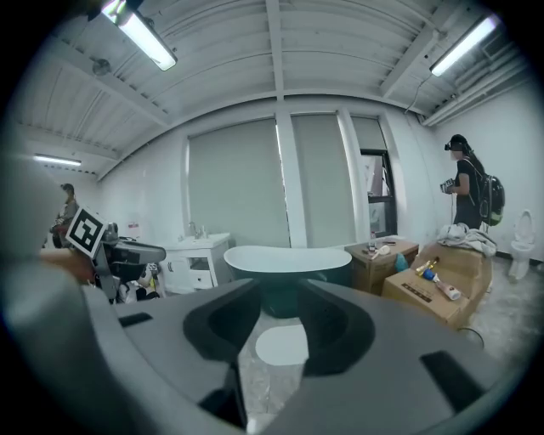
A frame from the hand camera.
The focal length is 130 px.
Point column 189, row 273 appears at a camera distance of 4.1 feet.
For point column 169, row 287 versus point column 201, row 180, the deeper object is point column 201, row 180.
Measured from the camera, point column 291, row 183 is 5.4 feet away.
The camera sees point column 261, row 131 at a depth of 5.8 feet.
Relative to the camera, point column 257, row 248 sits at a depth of 5.3 feet.
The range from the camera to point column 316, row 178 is 5.8 feet.
